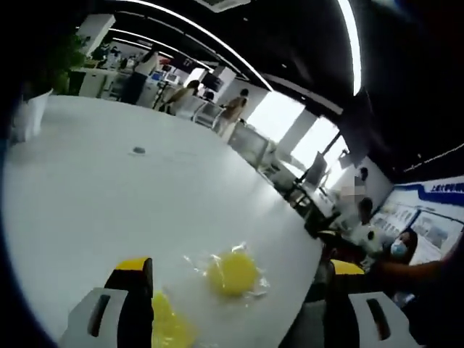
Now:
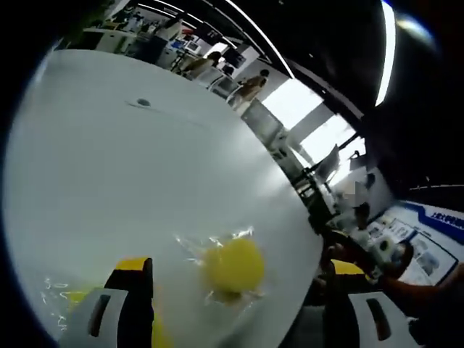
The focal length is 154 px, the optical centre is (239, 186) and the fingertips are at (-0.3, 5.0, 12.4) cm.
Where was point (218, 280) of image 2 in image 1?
[219, 284]
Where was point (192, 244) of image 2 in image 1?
[197, 261]
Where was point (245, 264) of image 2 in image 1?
[239, 269]
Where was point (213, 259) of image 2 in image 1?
[213, 269]
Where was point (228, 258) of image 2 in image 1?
[224, 267]
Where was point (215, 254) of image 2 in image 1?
[215, 265]
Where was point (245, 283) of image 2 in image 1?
[242, 285]
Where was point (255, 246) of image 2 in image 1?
[246, 256]
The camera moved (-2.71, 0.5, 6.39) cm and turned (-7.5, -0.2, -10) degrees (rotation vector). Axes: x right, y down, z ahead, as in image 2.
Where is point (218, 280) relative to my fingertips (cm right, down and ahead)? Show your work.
Same point in image 1: (219, 284)
Lens distortion: too large to triangulate
Estimated depth ≈ 15.3 cm
Right of the camera ≈ -2.4 cm
Down from the camera ≈ 10.9 cm
Offset = (right, down, depth) − fingertips = (-2.4, 10.9, 15.3) − (-0.3, 5.0, 12.4) = (-2.1, 5.9, 2.9) cm
Is that point where the fingertips would close? no
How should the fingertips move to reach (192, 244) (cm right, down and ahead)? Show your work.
Same point in image 1: (197, 261)
Lens distortion: too large to triangulate
Estimated depth ≈ 19.0 cm
Right of the camera ≈ -6.3 cm
Down from the camera ≈ 7.8 cm
Offset = (right, down, depth) − fingertips = (-6.3, 7.8, 19.0) − (-0.3, 5.0, 12.4) = (-6.0, 2.8, 6.6) cm
Is that point where the fingertips would close? no
